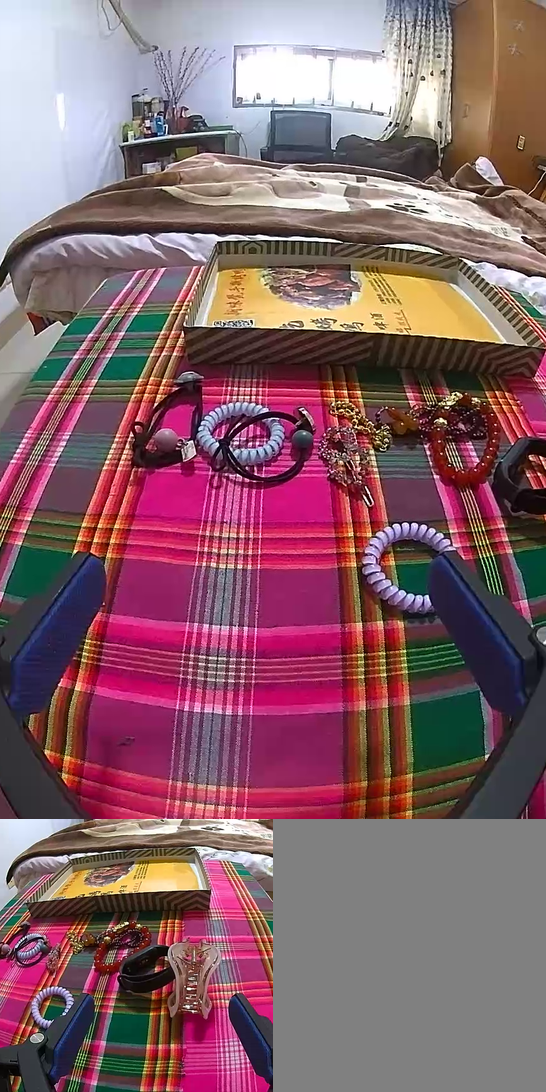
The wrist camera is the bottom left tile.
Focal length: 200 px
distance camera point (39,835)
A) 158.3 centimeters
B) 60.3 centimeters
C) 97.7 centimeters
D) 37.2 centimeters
A
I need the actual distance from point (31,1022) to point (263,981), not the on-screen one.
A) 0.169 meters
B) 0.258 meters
B
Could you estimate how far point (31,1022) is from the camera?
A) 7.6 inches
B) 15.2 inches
A
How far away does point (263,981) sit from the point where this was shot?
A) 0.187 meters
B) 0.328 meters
A
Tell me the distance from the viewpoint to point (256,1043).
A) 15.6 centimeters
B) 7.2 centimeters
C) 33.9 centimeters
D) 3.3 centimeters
B
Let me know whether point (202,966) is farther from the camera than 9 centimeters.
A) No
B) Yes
B
